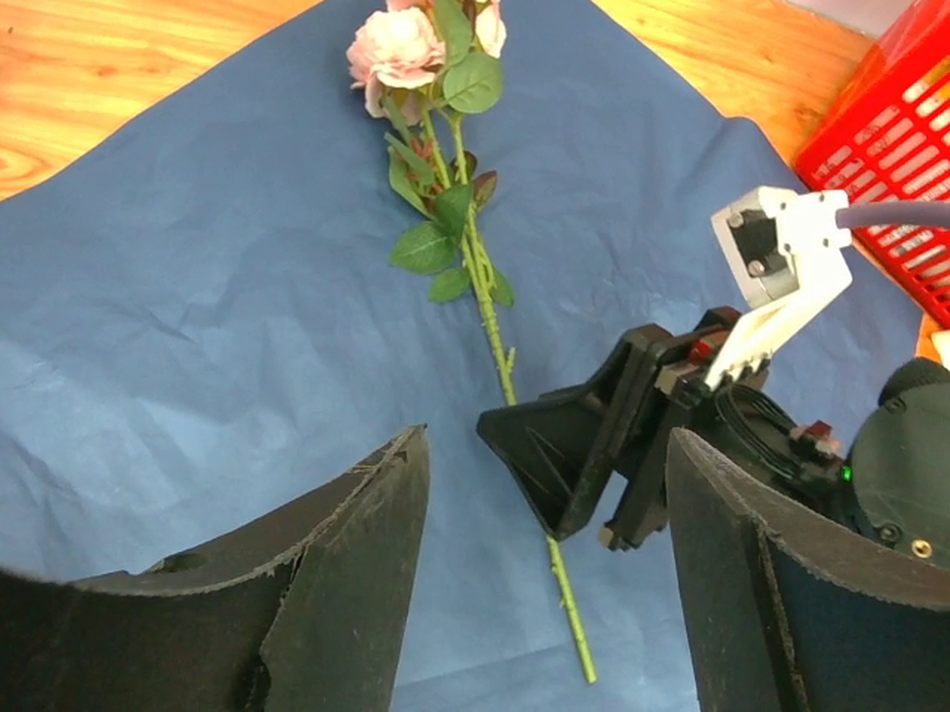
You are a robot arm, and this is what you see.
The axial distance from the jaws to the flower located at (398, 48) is 29cm.
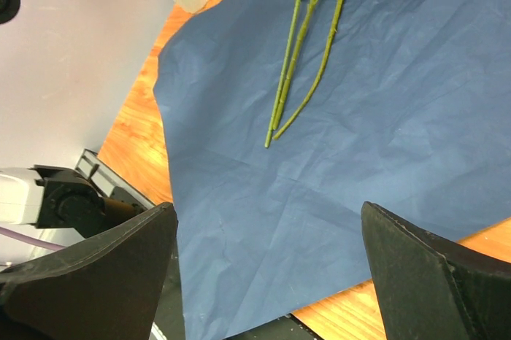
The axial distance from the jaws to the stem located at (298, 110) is 22cm.
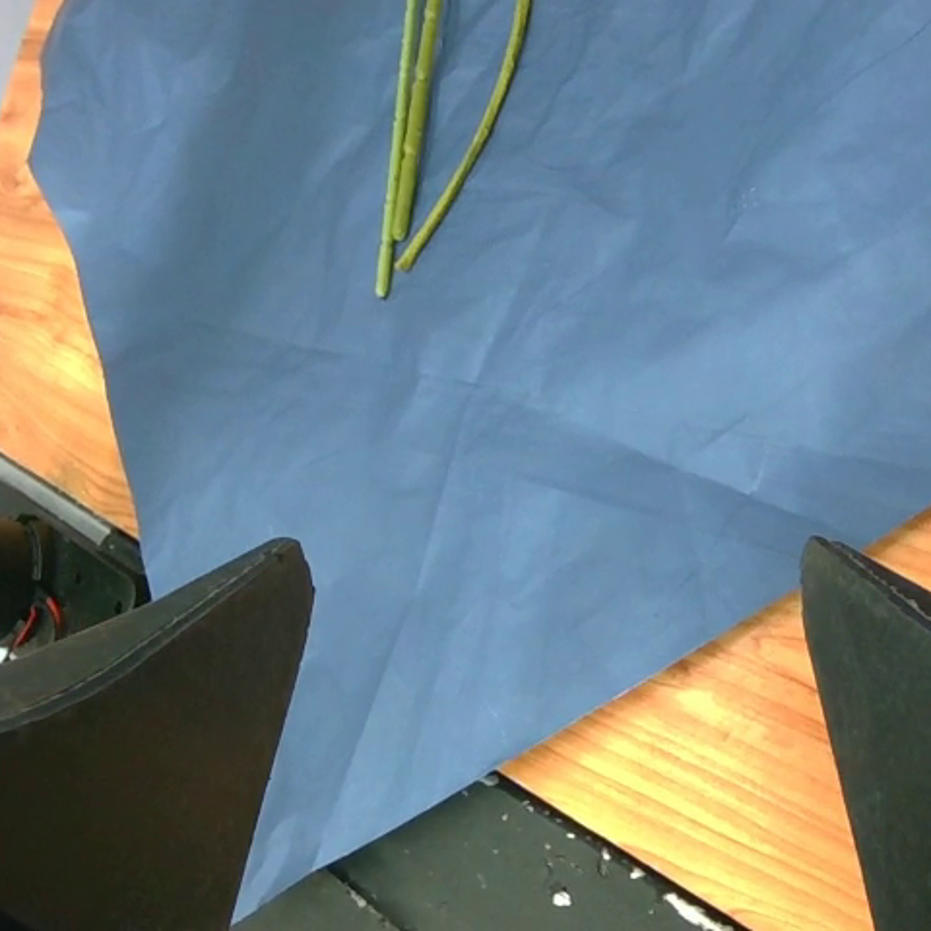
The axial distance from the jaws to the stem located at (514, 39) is 25cm.
